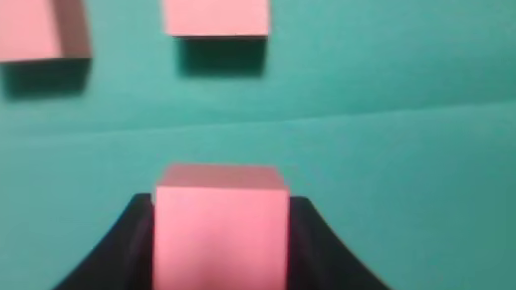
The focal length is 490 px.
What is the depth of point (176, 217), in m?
0.11
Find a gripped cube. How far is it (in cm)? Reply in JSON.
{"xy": [221, 225], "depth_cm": 10.6}
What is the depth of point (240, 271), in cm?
10.6
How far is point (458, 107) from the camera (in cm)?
16.2
